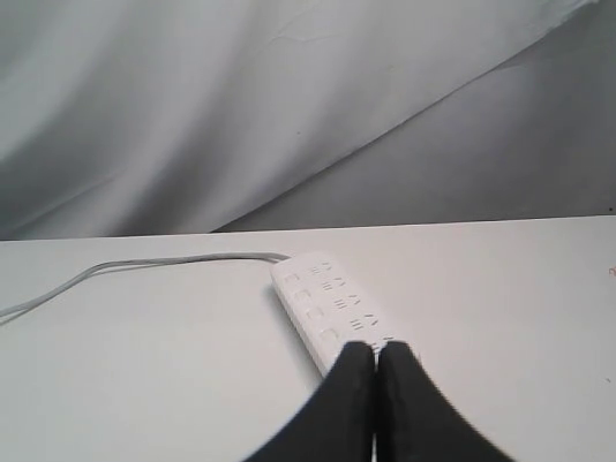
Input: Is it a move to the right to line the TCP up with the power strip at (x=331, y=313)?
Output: no
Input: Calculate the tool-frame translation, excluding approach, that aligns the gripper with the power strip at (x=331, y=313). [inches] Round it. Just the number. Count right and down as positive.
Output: (-1, 6)
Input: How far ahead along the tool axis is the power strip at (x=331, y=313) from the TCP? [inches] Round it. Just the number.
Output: 14
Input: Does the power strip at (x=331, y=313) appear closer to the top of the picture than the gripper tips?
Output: yes
